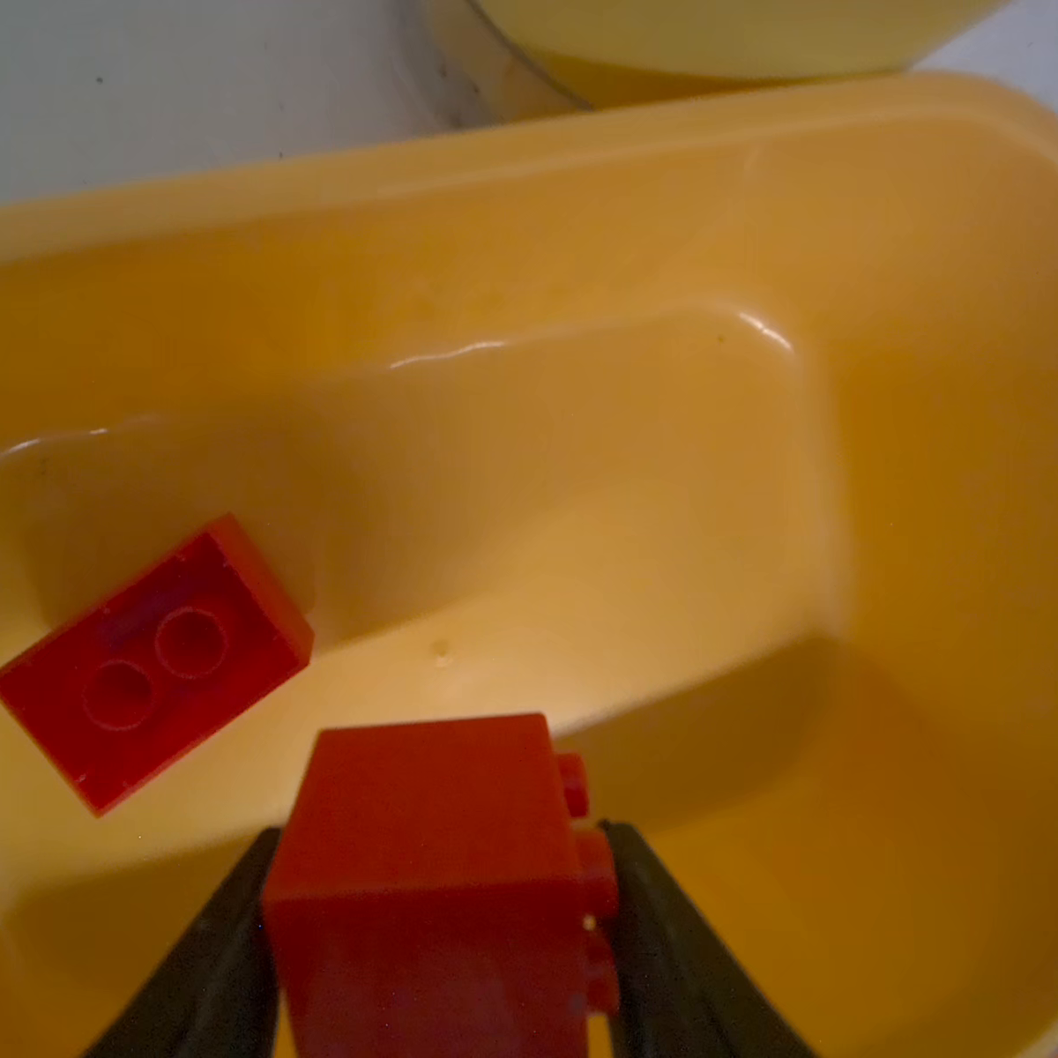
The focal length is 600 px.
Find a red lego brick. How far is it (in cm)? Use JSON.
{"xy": [422, 786], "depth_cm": 8.5}
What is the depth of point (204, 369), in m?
0.116
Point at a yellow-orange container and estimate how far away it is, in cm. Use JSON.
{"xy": [943, 459], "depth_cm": 13.0}
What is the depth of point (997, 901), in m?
0.122
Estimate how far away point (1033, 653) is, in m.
0.121
